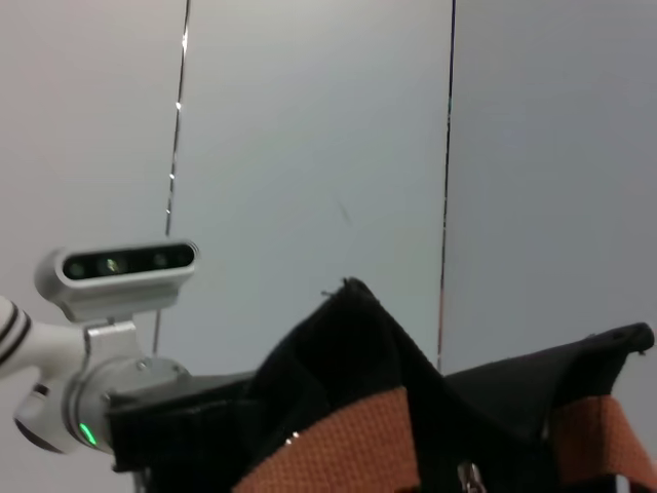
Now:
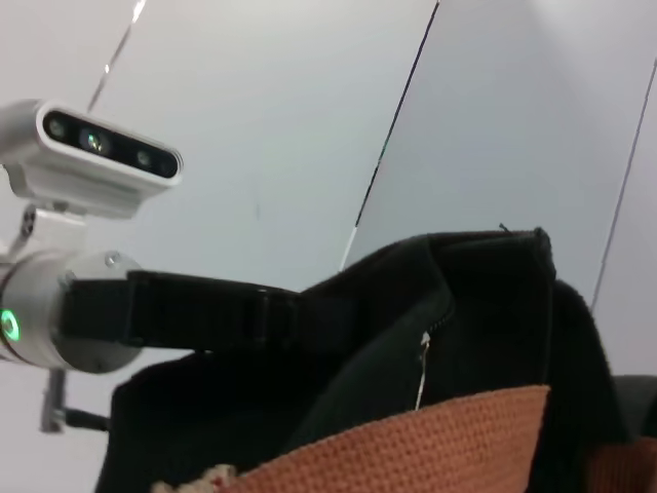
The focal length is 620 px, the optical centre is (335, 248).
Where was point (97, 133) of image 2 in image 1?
[112, 257]
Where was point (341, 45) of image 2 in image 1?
[372, 32]
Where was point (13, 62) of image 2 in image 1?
[96, 170]
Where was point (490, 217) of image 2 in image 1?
[567, 148]
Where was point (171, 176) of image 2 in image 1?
[190, 262]
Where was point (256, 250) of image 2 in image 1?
[354, 254]
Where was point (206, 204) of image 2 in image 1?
[295, 229]
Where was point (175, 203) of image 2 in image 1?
[267, 239]
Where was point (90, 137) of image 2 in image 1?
[109, 261]
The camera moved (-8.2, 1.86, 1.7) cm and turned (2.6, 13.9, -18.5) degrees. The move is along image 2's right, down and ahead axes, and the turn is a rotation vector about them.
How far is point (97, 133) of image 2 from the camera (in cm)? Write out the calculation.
Same point in image 1: (112, 257)
Lens distortion: small
Corrected for the turn = (112, 257) rotated by (-2.6, -13.9, 18.5) degrees = (-70, 181)
Shift in x = -70 - 97 = -167 px
Pixels from centre = -70 - 335 = -405 px
Depth = (focal length * move right - pixels from centre * move ahead) / shift = (620 * (-8.2) - (-405) * 1.7) / (-167) = (-5084 - (-688.5)) / (-167) = -4395.5 / (-167) = 26.3 cm
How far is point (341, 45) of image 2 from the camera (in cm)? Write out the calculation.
Same point in image 1: (372, 32)
Lens distortion: small
Corrected for the turn = (372, 32) rotated by (-2.6, -13.9, 18.5) degrees = (286, 61)
Shift in x = 286 - 341 = -55 px
Pixels from centre = 286 - 335 = -49 px
Depth = (focal length * move right - pixels from centre * move ahead) / shift = (620 * (-8.2) - (-49) * 1.7) / (-55) = (-5084 - (-83.3)) / (-55) = -5000.7 / (-55) = 90.9 cm
